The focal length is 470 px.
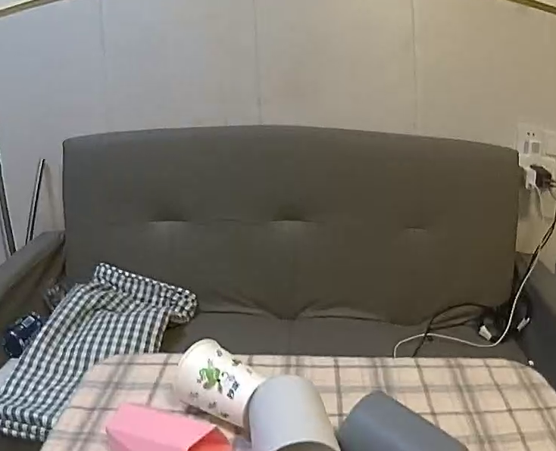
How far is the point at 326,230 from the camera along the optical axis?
3.605 ft

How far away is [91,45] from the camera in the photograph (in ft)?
3.73

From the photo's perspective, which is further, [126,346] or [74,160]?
[74,160]

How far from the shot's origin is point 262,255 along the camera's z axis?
43.64 inches

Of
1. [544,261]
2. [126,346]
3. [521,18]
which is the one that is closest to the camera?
[126,346]

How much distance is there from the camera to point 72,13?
43.81 inches

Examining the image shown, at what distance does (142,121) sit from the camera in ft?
3.89

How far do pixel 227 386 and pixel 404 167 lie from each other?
81.7 centimetres

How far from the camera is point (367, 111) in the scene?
115.8cm

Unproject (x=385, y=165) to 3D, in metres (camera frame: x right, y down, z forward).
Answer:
(0.255, -0.150, 1.083)

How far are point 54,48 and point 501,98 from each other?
1.20 m

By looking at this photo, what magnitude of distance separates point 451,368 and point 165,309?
25.53 inches

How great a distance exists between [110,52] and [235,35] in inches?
13.00

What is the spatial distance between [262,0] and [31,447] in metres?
1.13

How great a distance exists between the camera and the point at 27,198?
1.24 metres

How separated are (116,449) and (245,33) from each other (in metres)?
1.04

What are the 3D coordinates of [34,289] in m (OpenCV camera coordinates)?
(-0.590, 0.136, 1.019)

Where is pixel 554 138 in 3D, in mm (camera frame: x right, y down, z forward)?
(779, -293, 1139)

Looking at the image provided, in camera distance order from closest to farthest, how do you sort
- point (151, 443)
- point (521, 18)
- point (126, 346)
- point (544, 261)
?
point (151, 443) → point (126, 346) → point (521, 18) → point (544, 261)

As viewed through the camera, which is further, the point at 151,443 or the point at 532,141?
the point at 532,141

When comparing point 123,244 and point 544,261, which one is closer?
point 123,244

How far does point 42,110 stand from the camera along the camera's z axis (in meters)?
1.18

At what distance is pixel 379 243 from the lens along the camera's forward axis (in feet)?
3.59
